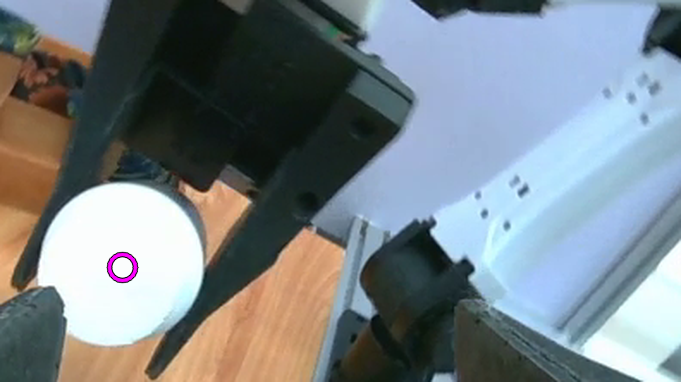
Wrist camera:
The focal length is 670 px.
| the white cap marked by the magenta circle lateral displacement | 0.04 metres left |
